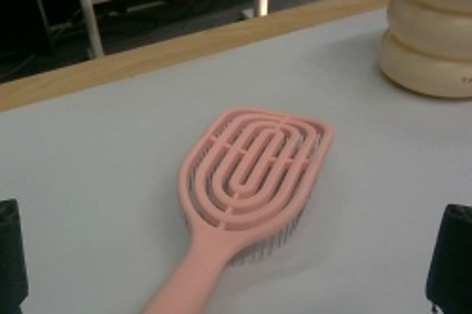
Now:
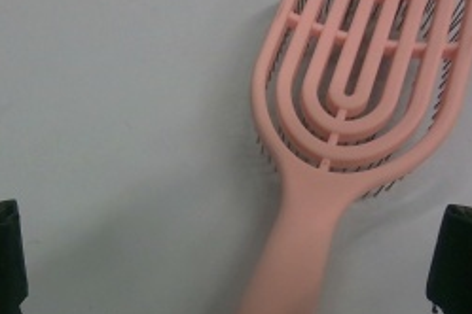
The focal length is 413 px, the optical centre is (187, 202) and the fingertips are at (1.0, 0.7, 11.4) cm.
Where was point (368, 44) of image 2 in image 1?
[258, 158]
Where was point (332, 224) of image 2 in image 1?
[221, 262]
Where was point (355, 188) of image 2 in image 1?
[240, 239]
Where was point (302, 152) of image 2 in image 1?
[207, 217]
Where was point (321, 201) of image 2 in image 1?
[215, 247]
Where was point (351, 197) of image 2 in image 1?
[237, 246]
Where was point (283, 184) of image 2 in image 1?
[191, 239]
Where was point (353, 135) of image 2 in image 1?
[242, 208]
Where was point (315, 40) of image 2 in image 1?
[225, 153]
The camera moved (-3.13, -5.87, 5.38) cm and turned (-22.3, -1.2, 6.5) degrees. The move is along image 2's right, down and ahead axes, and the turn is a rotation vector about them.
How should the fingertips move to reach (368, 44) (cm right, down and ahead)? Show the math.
Match in image 1: (258, 158)
Lens distortion: small
Without the rotation = (258, 158) rotated by (22.3, 1.2, -6.5) degrees = (261, -31)
Parallax in x = 261 - 368 = -107 px
Pixels from centre = 261 - 187 = 74 px
Depth = (focal length * move right - pixels from centre * move ahead) / parallax = (413 * (-3.13) - 74 * 5.38) / (-107) = (-1292.69 - 398.12) / (-107) = -1690.81 / (-107) = 15.8 cm
Right of the camera = (x - centre x) * depth / focal length = (368 - 187) * 15.8 / 413 = 6.9 cm
Down from the camera = (y - centre y) * depth / focal length = (44 - 202) * 15.8 / 413 = -6.0 cm
Offset = (right, down, depth) - fingertips = (6.9, -6.0, 15.8) - (1.0, 0.7, 11.4) = (5.9, -6.7, 4.4) cm
Between the fingers? no
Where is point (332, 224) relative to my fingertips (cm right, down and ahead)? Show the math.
Match in image 1: (221, 262)
Lens distortion: small
Without the rotation = (221, 262) rotated by (22.3, 1.2, -6.5) degrees = (228, 94)
Parallax in y = 94 - 224 = -130 px
Pixels from centre = 94 - 202 = -108 px
Depth = (focal length * move down - pixels from centre * move ahead) / parallax = (413 * (-5.87) - (-108) * 5.38) / (-130) = (-2424.31 - (-581.04)) / (-130) = -1843.27 / (-130) = 14.2 cm
Right of the camera = (x - centre x) * depth / focal length = (332 - 187) * 14.2 / 413 = 5.0 cm
Down from the camera = (y - centre y) * depth / focal length = (224 - 202) * 14.2 / 413 = 0.8 cm
Offset = (right, down, depth) - fingertips = (5.0, 0.8, 14.2) - (1.0, 0.7, 11.4) = (4.0, 0.1, 2.8) cm
Between the fingers? no
